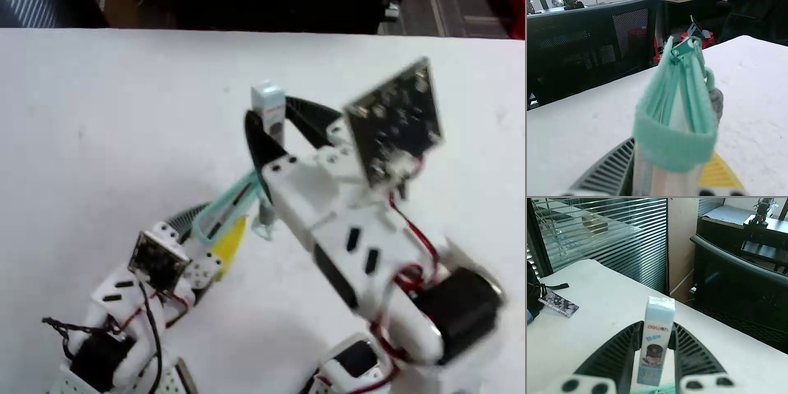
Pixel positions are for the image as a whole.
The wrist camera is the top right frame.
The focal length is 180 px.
the surface at (750, 190) camera distance (meters):
0.245
point-to-point distance the surface at (736, 108)–the surface at (750, 190) (meters):
0.174
distance from camera to the surface at (567, 50) (meters):
0.569
viewer distance to the surface at (763, 150) (meters):
0.295
the surface at (780, 172) distance from lens (meters):
0.261
farther object (the surface at (736, 108) | the surface at (620, 88)):
surface at (620, 88)
the surface at (760, 126) depth from viewpoint (meters):
0.338
true distance the surface at (620, 88) to the surface at (763, 150) (meters):
0.321
